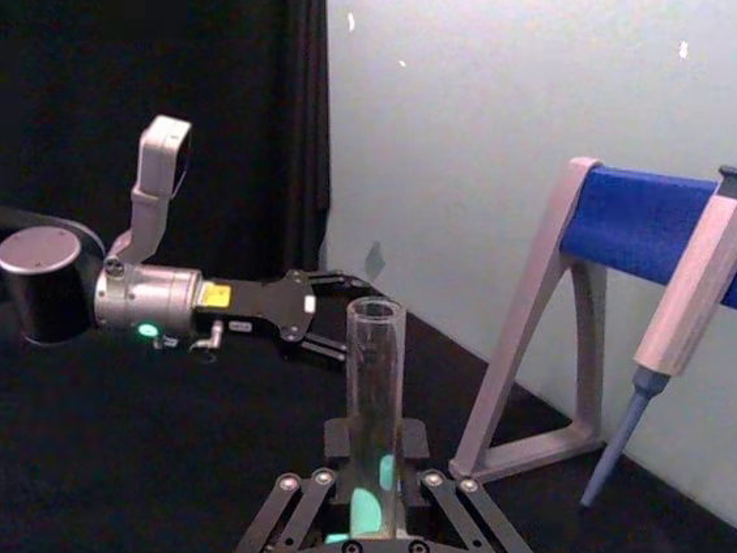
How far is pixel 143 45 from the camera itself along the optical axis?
33.64 inches

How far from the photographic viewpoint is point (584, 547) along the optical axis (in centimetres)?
38.1

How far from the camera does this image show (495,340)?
2.148 ft

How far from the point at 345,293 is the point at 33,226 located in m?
0.270

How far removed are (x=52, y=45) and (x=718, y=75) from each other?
0.891 meters

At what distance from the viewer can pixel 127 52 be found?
84.6cm

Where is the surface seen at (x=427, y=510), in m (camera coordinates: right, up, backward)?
(0.015, -0.061, -0.134)

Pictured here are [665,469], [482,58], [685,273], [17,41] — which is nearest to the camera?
[685,273]

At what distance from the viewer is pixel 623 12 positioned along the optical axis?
18.20 inches

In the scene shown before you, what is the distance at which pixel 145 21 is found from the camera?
84.8 centimetres

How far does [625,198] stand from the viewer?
36.0cm

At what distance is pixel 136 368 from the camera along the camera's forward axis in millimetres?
575

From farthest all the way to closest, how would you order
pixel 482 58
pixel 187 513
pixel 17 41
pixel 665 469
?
pixel 17 41 > pixel 482 58 > pixel 665 469 > pixel 187 513

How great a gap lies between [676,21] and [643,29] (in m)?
0.029

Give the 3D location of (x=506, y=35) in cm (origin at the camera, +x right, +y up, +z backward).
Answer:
(15.8, 27.5, -58.8)

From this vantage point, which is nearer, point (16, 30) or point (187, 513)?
point (187, 513)

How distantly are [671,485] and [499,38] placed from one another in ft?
1.622

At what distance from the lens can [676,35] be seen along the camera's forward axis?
425 mm

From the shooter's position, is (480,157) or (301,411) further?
(480,157)

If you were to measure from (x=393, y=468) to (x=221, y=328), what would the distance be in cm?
29.2

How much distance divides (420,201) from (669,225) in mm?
467

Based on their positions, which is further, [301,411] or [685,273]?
[301,411]

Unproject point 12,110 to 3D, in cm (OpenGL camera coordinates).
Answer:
(-56.4, 26.3, -78.6)
